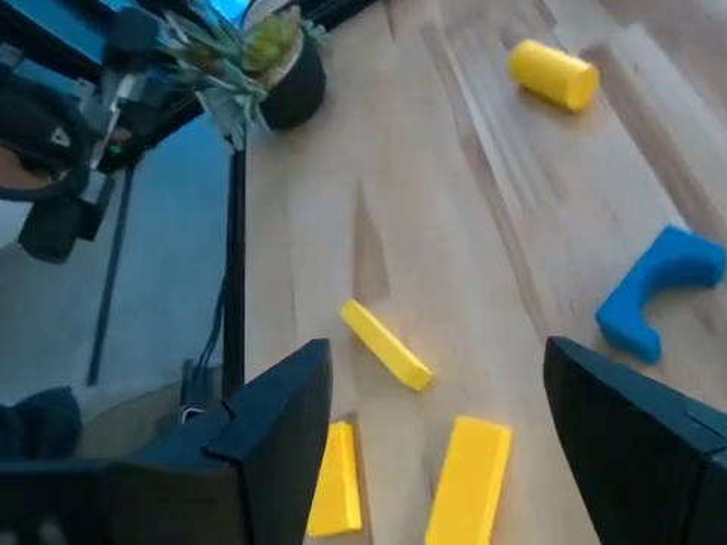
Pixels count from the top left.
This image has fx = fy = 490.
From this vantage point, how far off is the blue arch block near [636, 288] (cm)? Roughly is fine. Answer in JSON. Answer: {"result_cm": 23}
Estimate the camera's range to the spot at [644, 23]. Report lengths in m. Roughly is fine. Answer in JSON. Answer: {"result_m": 0.33}
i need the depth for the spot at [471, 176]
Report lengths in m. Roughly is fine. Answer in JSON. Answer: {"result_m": 0.35}
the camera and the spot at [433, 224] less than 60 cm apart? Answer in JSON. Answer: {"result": true}
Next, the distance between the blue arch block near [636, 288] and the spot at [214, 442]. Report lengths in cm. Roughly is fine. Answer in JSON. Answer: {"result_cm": 22}
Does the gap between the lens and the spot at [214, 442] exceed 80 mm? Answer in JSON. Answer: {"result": false}
